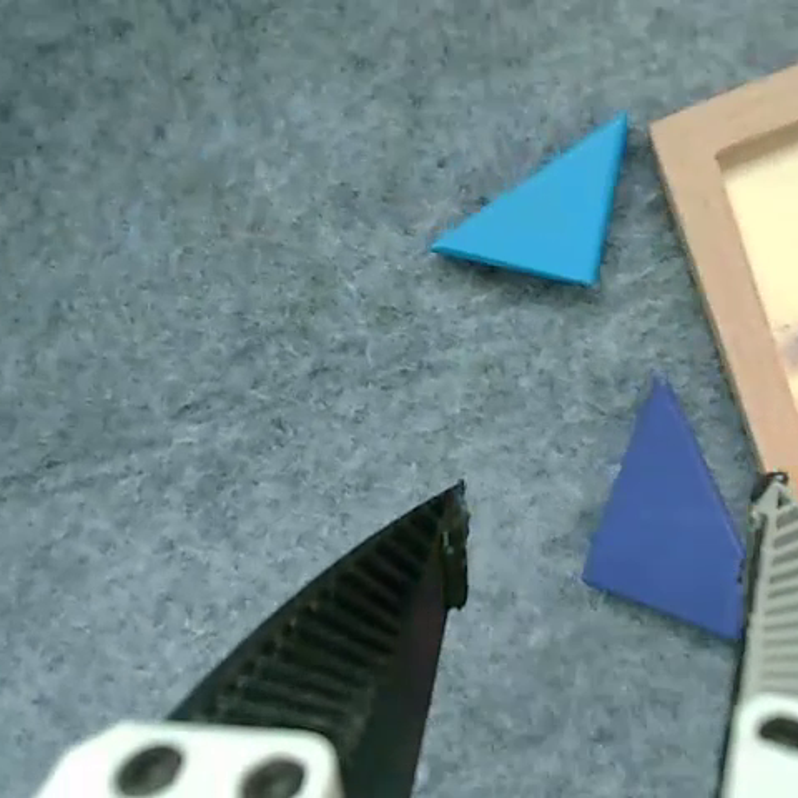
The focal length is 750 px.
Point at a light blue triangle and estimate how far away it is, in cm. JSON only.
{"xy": [542, 228], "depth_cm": 14.9}
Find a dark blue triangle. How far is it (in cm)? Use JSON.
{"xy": [667, 549], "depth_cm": 15.7}
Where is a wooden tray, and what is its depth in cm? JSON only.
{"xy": [790, 167], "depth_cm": 14.9}
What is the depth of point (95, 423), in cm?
17.9
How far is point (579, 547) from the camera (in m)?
0.169
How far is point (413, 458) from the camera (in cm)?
17.1
